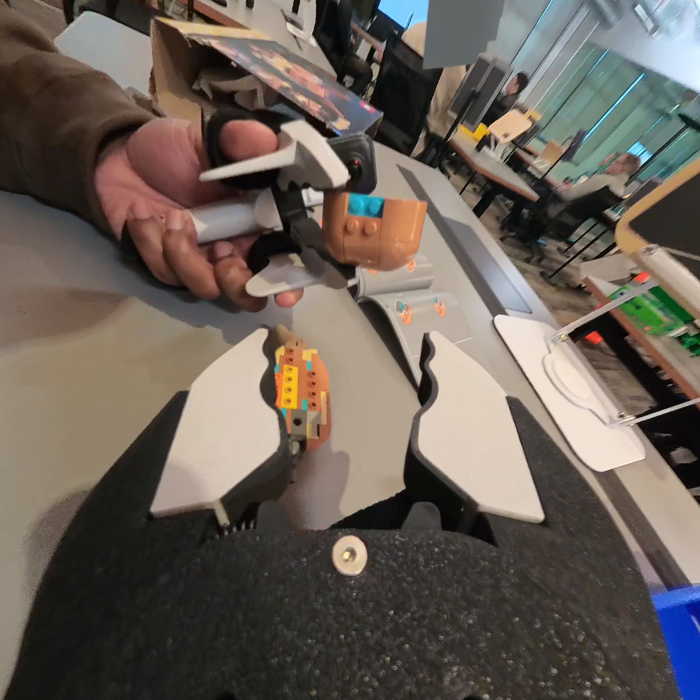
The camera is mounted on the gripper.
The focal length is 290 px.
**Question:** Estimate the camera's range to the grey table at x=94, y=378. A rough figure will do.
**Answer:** Estimated at 17 centimetres.

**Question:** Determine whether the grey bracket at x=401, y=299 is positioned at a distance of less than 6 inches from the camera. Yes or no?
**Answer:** No

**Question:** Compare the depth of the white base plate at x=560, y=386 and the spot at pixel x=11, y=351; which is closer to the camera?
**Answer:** the spot at pixel x=11, y=351

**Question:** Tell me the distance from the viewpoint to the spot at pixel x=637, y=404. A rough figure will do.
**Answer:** Approximately 252 centimetres.

